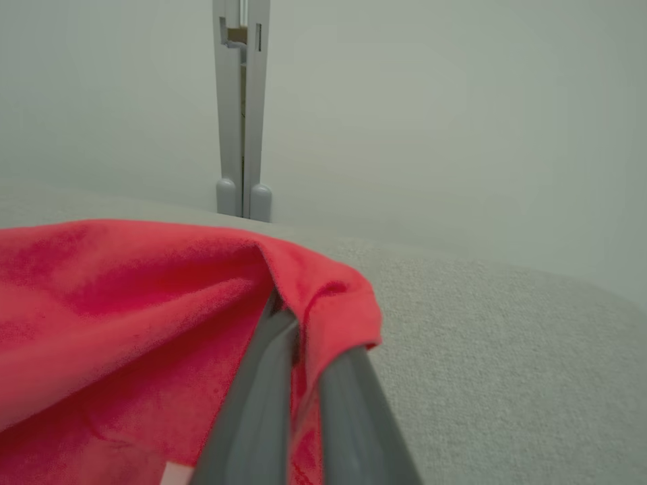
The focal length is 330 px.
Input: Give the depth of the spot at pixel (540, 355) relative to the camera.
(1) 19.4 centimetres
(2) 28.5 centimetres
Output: 2
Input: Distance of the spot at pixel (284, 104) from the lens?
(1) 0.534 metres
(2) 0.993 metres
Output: 1
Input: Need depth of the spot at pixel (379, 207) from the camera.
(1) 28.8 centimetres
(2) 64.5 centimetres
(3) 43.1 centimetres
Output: 2
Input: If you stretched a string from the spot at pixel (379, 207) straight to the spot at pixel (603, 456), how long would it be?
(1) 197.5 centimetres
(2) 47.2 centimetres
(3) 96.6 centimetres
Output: 2
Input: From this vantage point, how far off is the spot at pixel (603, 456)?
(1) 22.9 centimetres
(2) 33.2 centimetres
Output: 1
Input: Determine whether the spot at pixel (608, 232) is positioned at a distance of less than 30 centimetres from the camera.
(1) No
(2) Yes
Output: 1
